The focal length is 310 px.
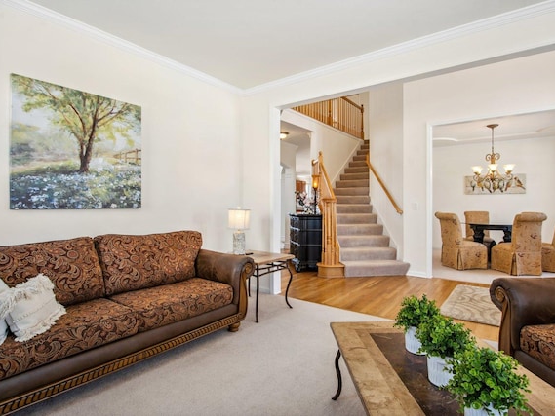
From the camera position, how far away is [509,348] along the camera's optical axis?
76.3 inches

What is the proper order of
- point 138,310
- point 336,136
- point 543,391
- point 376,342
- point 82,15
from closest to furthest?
1. point 543,391
2. point 376,342
3. point 138,310
4. point 82,15
5. point 336,136

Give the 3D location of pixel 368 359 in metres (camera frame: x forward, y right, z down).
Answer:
(1.46, 0.43, 0.72)

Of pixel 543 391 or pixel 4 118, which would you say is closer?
pixel 543 391

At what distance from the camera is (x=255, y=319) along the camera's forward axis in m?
3.19

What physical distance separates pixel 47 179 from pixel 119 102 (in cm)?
99

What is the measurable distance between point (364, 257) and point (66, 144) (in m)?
4.62

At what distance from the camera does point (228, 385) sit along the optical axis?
2024mm

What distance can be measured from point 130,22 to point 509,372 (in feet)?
11.3

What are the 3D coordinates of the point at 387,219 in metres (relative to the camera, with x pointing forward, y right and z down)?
(5.96, 2.15, 0.23)

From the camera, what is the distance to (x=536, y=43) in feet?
7.84

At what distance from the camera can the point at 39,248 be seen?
2251mm

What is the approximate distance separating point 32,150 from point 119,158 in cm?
68

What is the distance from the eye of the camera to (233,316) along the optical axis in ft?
9.21

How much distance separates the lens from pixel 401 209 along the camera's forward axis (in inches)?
215

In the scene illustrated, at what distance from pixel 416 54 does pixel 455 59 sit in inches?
14.0

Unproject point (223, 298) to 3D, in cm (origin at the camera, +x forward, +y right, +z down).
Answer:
(272, -47, 80)

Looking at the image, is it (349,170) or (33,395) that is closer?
(33,395)

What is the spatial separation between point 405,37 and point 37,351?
143 inches

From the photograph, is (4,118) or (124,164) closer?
(4,118)

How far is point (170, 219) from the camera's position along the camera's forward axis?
11.5 feet

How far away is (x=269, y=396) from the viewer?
1.91m

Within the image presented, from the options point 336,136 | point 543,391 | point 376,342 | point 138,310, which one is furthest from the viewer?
point 336,136
